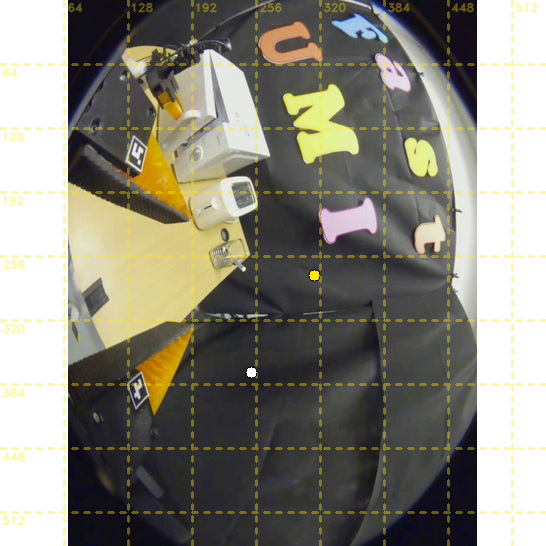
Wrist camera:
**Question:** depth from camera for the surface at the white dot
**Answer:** 0.768 meters

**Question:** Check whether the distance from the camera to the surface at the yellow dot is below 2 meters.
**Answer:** yes

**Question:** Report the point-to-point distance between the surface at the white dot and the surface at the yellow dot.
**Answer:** 0.563 meters

